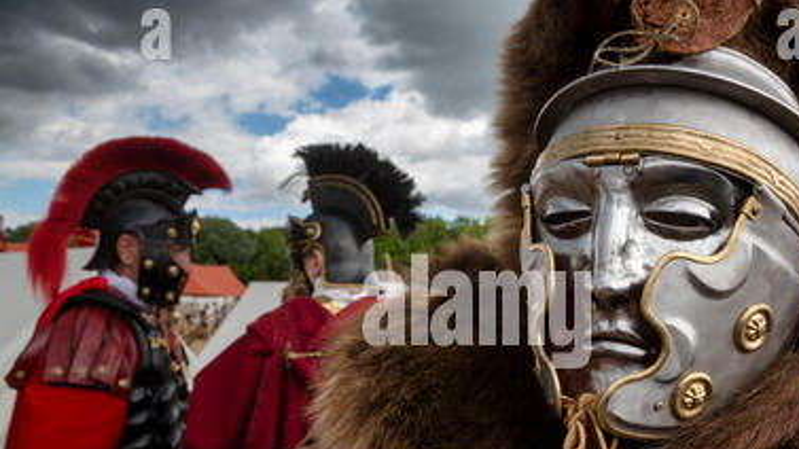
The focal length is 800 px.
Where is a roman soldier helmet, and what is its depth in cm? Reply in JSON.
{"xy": [128, 208], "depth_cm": 141.1}
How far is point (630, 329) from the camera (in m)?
0.59
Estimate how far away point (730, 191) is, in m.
0.60
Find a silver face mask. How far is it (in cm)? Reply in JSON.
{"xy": [675, 231], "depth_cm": 60.1}
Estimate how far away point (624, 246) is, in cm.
60.1
